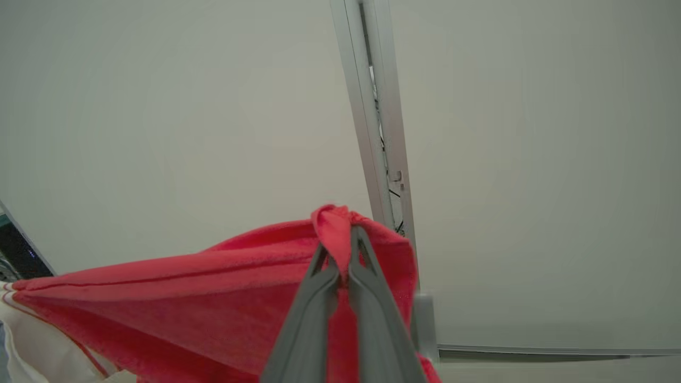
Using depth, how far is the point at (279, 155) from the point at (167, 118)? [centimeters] 18.5 centimeters
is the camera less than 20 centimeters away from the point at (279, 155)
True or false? false
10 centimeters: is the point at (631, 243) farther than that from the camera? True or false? true
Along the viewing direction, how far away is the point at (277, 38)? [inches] 11.5 inches
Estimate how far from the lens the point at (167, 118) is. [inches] 15.2 inches
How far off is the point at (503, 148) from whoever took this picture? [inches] 12.1 inches
